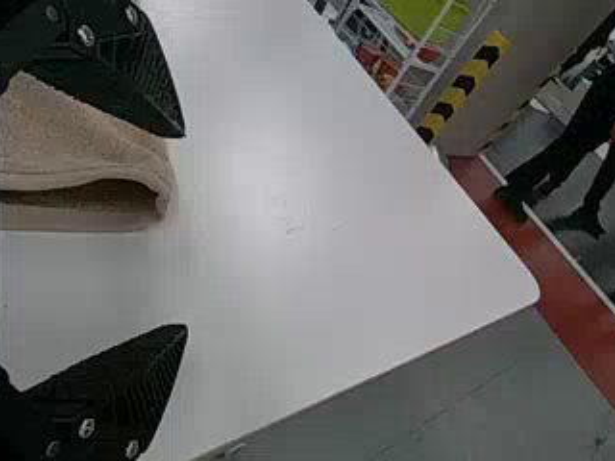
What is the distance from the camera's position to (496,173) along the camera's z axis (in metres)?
2.996

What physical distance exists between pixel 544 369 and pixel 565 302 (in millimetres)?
634

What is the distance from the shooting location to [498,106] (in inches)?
102.63

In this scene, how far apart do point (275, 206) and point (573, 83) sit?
677.4cm

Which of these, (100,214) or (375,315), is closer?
(100,214)

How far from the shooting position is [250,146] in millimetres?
415

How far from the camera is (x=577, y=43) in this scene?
2.410 m

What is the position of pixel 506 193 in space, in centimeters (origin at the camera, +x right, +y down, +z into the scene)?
(133.7, -25.2, 268.6)

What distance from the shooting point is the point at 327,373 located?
286mm

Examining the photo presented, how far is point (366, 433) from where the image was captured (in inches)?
46.32

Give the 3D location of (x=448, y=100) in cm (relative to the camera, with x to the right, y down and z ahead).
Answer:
(81.9, -75.2, 234.5)

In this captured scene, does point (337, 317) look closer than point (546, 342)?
Yes

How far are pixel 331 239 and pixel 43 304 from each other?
8.58 inches

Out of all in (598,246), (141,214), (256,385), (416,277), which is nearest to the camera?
(256,385)

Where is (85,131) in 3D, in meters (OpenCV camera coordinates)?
(-0.158, -0.071, 0.314)

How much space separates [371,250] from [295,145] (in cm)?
14.6

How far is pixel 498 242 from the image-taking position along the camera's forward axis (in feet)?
1.703

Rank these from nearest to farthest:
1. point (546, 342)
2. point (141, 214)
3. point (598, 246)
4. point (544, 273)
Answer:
point (141, 214)
point (546, 342)
point (544, 273)
point (598, 246)

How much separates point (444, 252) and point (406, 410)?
1.004 m

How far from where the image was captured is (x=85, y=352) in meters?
0.230

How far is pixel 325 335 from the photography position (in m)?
0.306

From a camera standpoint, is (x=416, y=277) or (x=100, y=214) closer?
(x=100, y=214)

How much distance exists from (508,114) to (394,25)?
1031mm
